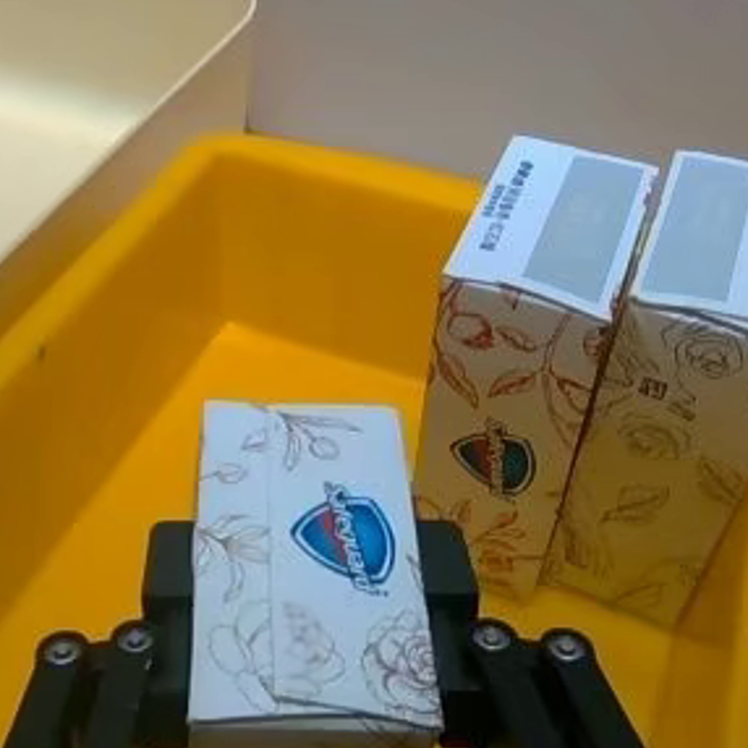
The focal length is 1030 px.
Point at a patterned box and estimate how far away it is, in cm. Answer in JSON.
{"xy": [540, 265], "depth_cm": 21.0}
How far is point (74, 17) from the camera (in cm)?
44.4
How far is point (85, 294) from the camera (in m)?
0.259
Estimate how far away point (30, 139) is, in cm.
45.5
